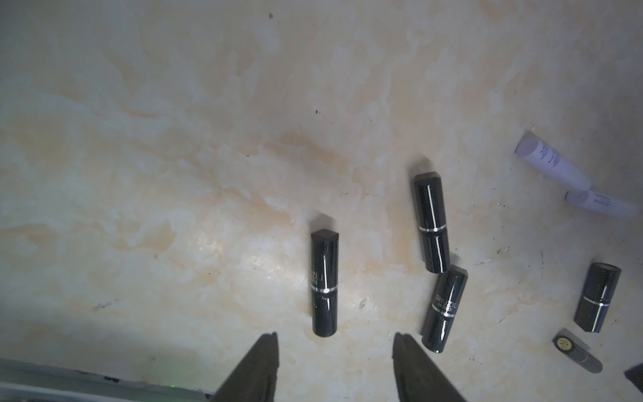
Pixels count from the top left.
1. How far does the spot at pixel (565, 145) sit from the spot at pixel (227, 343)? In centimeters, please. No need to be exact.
32 cm
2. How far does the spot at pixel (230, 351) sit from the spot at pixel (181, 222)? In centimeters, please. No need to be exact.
10 cm
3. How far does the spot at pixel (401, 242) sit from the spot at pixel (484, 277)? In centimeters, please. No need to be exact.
10 cm
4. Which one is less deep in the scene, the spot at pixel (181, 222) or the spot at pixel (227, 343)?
the spot at pixel (181, 222)
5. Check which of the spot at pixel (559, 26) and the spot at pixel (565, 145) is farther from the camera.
the spot at pixel (565, 145)
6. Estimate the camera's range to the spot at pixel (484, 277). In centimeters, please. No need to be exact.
22 cm
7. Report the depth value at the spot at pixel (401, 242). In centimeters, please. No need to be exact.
18 cm
